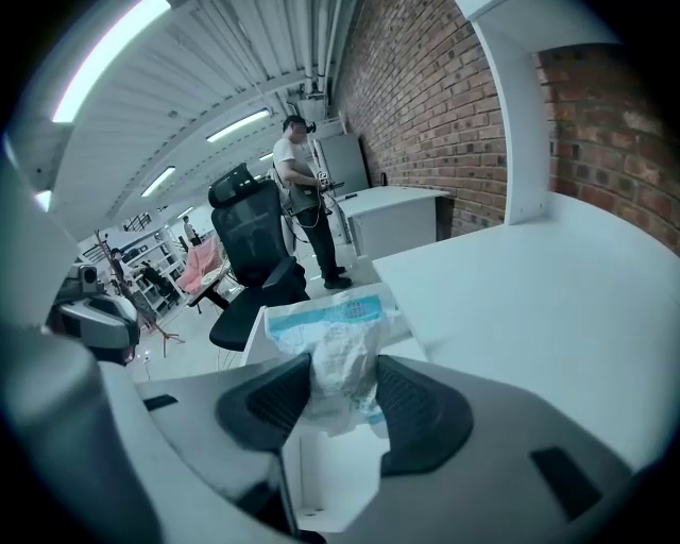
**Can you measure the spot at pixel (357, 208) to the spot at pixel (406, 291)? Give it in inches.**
roughly 30 inches

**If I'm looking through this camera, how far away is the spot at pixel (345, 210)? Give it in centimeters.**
roughly 89 centimeters

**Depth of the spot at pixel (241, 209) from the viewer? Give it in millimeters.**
roughly 799 millimeters

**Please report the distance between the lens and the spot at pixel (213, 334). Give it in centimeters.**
roughly 68 centimeters

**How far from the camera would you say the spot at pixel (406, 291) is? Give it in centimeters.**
roughly 21 centimeters

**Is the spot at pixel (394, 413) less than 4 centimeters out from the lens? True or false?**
false

